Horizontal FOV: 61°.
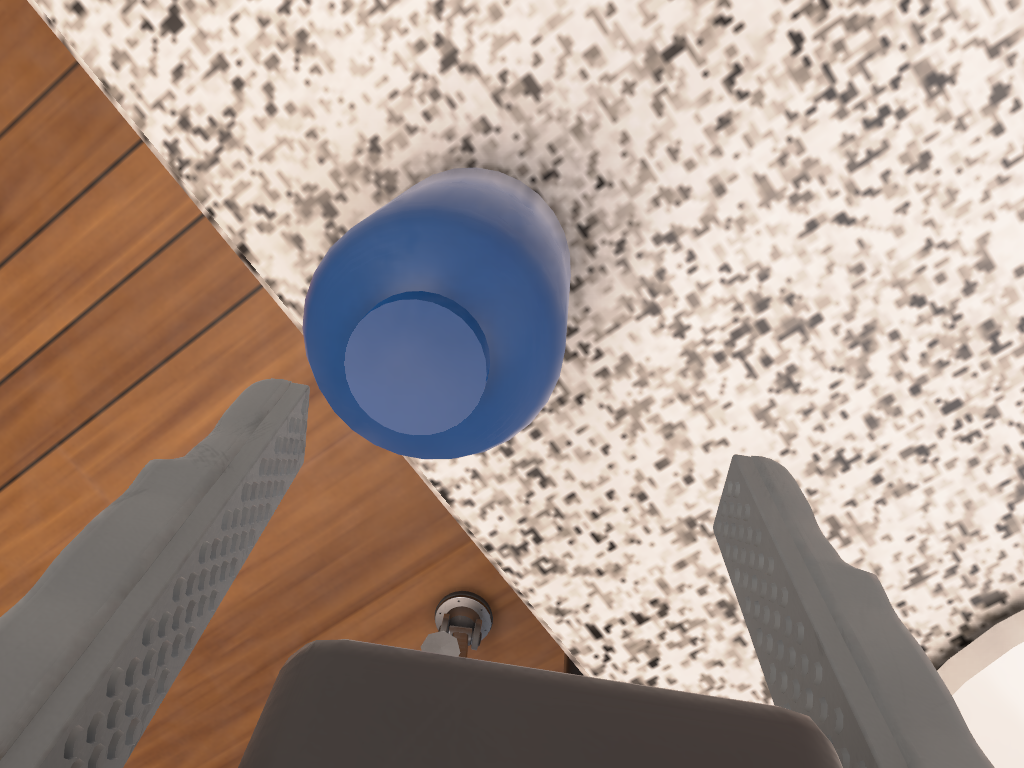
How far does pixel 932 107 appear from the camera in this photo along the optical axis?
0.929ft

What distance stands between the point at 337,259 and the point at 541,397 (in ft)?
0.204

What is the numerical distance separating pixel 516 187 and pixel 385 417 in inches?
4.16

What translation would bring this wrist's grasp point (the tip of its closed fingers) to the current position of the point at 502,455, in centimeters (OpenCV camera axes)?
(-0.4, 1.4, 17.0)

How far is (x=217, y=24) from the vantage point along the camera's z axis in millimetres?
292

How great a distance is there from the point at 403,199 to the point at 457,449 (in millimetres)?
70

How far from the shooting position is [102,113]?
1230 millimetres

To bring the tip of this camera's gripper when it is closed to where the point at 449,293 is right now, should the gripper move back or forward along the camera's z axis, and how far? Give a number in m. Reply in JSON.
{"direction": "forward", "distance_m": 0.039}

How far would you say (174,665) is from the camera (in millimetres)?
110

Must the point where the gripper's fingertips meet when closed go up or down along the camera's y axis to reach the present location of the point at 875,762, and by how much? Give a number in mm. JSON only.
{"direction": "down", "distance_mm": 27}

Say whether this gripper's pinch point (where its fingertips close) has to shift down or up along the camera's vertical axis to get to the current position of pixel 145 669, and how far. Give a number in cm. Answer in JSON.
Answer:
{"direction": "down", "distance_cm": 1.8}

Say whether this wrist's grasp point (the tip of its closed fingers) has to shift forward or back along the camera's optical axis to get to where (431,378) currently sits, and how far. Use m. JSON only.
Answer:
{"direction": "forward", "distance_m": 0.038}

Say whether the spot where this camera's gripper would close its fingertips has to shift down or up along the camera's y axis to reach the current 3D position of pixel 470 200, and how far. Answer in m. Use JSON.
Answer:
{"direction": "up", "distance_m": 0.063}

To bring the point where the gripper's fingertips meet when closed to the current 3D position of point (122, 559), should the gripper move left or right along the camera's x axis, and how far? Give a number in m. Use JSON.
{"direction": "left", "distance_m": 0.047}

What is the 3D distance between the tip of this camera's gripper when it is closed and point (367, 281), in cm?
6.8

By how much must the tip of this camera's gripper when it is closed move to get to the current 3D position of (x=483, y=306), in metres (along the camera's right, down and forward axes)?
(-0.008, -0.033, 0.041)

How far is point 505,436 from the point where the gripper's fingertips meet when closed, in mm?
60

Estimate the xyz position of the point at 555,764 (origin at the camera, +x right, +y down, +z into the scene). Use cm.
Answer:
(0.2, 1.9, 4.2)

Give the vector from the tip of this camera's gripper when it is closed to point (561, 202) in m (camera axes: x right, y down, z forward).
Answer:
(0.017, -0.078, 0.135)

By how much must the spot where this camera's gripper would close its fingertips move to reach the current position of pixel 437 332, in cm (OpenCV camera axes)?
(-1.8, -2.6, 3.4)
